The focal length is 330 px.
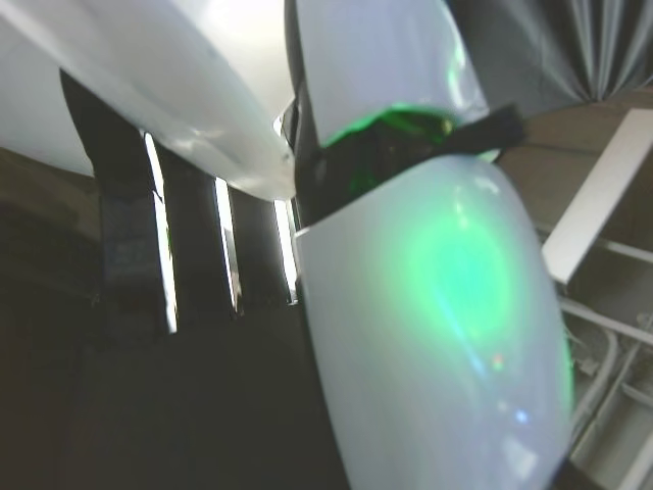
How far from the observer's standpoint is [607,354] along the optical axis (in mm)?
1401

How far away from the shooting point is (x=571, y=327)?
63.36 inches

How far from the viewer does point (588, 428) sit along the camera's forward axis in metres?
1.404

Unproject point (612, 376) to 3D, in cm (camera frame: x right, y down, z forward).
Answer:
(127.6, 55.0, 139.5)

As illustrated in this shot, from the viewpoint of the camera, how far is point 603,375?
4.506 ft

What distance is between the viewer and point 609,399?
1399 millimetres

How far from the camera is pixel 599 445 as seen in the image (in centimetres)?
139.9

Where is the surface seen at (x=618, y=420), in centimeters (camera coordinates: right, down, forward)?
(132.0, 75.7, 140.1)

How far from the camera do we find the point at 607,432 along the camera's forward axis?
55.15 inches

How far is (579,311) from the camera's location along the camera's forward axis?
1.554 meters

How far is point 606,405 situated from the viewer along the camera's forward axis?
1.409 m
